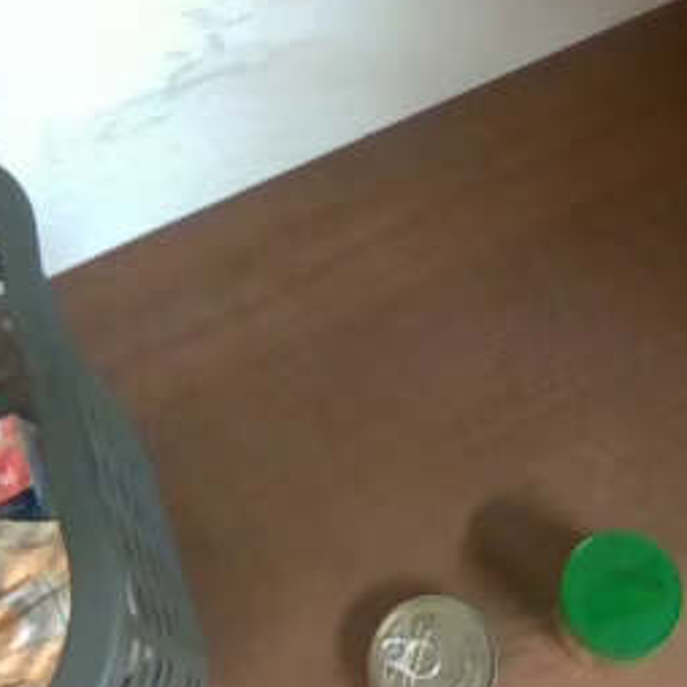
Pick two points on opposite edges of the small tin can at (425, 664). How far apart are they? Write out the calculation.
Actual size ≈ 7.5 cm
Endpoints: (369, 664), (496, 664)
Size in pixels = 496 - 369 = 127 px
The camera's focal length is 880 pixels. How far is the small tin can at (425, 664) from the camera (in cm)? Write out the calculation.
Distance from the camera = focal length × actual size / size in pixels = 880 × 7.5 / 127 = 52.0 cm
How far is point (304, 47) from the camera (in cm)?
65.2
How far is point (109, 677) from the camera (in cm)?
30.8
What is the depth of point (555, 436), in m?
0.610
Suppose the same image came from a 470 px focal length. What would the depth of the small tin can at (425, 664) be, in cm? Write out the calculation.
Distance from the camera = focal length × actual size / size in pixels = 470 × 7.5 / 127 = 27.8 cm
